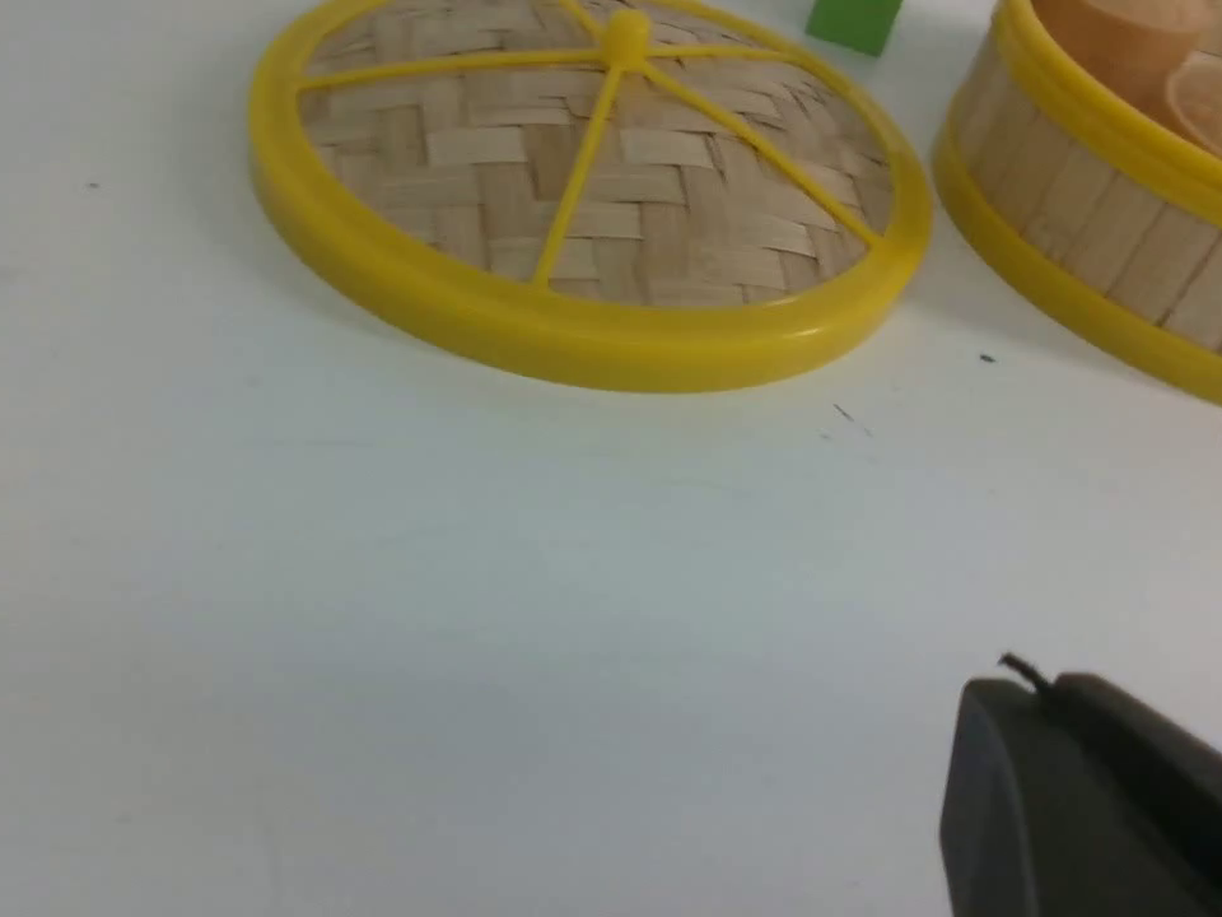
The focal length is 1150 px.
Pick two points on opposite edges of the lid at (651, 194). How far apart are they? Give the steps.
True size ≈ 20.8 cm
Endpoints: (264, 194), (924, 194)
Size in pixels = 924 - 264 = 660 px
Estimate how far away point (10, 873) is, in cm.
19.1
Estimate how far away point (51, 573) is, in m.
0.233
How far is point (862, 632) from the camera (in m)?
0.264
